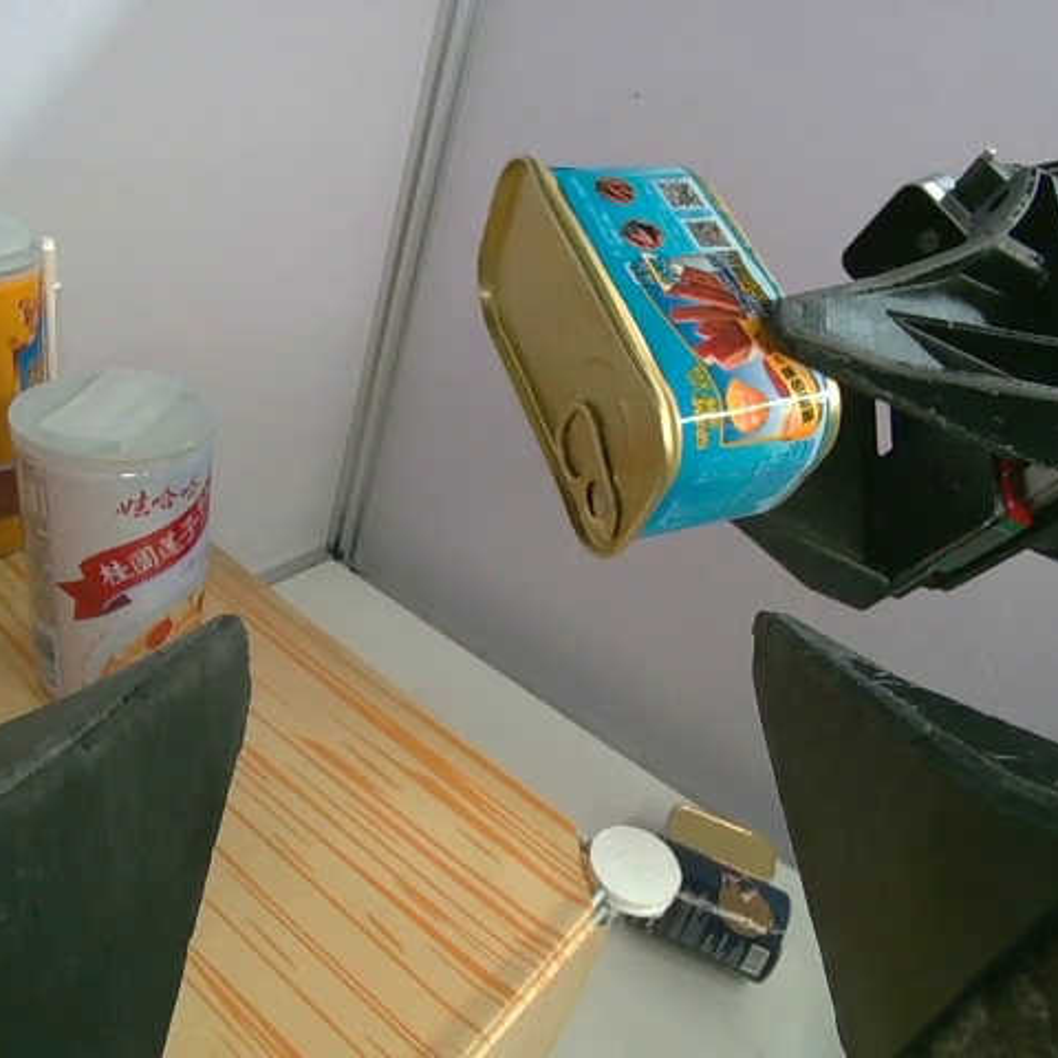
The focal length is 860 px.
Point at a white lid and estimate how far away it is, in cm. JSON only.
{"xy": [633, 865], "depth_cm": 32.2}
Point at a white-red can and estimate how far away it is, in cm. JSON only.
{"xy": [115, 441], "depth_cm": 28.0}
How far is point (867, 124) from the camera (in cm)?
63.8
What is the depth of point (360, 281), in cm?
86.7
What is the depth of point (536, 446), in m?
0.877
